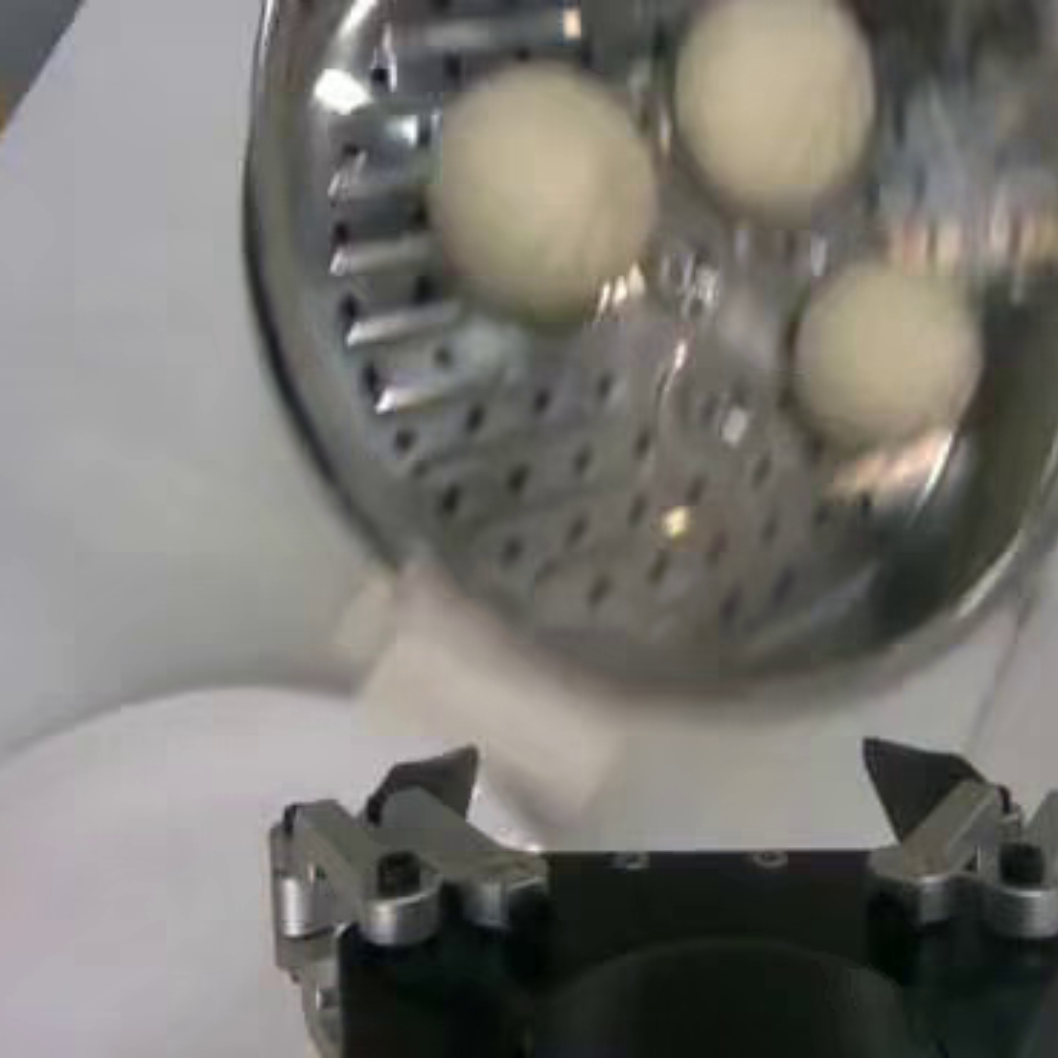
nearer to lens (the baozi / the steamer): baozi
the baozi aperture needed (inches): 3
